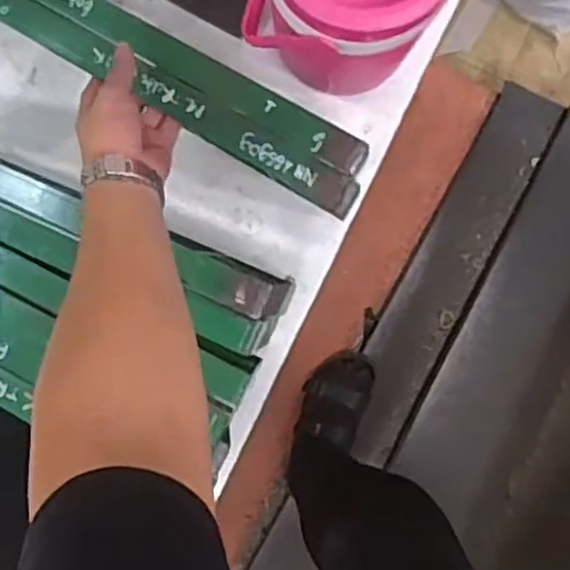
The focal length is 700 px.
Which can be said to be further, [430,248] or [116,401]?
[430,248]

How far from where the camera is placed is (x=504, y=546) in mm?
1288

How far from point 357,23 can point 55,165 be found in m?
0.372

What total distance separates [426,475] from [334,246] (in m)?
0.726

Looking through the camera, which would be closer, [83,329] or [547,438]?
[83,329]

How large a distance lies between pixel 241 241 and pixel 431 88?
717 millimetres

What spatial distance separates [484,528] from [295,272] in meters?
0.799

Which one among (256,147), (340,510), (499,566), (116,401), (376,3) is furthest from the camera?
(499,566)

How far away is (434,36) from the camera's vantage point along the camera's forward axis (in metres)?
0.675

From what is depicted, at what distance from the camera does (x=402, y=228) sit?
1.320m

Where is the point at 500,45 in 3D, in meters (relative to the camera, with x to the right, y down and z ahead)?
(0.438, -0.488, 1.407)

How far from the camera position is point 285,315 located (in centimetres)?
70.5

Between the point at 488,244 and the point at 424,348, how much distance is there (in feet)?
0.751

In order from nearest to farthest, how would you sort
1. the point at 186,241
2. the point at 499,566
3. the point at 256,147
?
the point at 256,147 < the point at 186,241 < the point at 499,566

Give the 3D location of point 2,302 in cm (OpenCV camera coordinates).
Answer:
(-26.3, 1.6, 64.1)

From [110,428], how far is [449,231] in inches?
42.35

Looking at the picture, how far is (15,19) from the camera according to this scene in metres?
0.631

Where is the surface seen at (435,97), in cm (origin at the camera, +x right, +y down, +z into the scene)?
(27.7, -34.7, 127.7)

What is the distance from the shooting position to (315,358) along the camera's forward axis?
1346 millimetres

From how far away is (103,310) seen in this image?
0.387 metres

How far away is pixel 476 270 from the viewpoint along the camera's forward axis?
52.22 inches

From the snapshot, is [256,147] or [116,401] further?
[256,147]

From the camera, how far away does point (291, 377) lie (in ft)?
4.390
